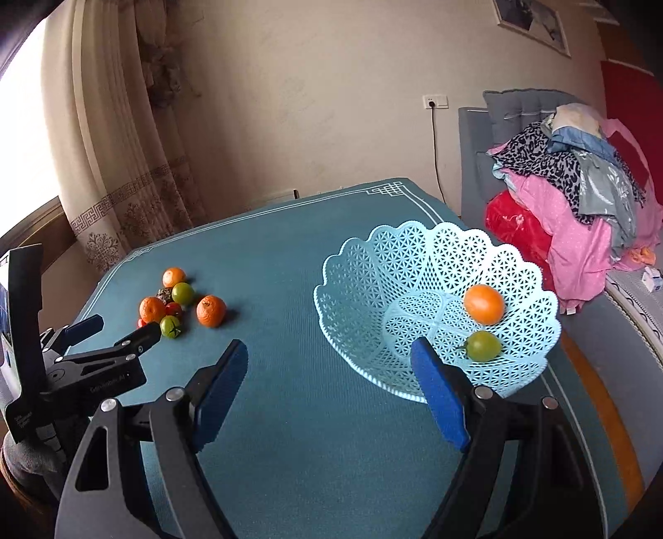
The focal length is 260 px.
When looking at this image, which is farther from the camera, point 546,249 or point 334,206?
point 546,249

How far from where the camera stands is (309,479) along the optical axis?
0.141m

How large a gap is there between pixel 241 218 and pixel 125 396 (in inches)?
17.41

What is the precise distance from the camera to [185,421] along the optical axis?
0.198ft

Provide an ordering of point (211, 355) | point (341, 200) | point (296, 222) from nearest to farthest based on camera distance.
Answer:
point (211, 355)
point (296, 222)
point (341, 200)

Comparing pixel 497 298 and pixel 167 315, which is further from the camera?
pixel 167 315

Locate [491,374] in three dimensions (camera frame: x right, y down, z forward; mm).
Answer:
(126, 77, 157)

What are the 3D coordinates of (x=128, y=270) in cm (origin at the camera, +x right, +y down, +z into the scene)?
(-47.1, -0.8, 46.0)

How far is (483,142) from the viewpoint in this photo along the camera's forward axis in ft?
4.053

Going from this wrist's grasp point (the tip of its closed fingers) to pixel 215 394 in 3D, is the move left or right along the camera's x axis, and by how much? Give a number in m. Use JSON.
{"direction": "left", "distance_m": 0.041}

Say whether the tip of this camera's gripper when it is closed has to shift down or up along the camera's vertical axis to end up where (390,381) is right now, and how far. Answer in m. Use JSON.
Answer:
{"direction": "down", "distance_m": 0.031}

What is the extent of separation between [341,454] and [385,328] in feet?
0.394

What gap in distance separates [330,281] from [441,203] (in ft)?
0.981

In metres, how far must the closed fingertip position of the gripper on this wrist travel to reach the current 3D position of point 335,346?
0.032

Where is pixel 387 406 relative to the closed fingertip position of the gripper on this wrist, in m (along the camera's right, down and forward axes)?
(0.045, 0.067, 0.049)

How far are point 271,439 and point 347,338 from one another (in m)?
0.106

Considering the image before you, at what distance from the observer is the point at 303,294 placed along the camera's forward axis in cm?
30.6

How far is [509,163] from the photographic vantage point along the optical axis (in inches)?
41.94

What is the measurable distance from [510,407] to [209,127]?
1597mm

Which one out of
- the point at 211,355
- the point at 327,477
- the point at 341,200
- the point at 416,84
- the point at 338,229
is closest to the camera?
the point at 327,477

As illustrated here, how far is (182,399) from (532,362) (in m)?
0.203

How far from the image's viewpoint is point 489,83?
1106 millimetres

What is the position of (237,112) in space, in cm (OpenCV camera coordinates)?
(-51.5, -90.4, 114.7)

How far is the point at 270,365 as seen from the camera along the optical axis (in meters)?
0.233

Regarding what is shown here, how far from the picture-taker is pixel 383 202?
46.5cm

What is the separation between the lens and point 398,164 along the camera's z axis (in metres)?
1.429
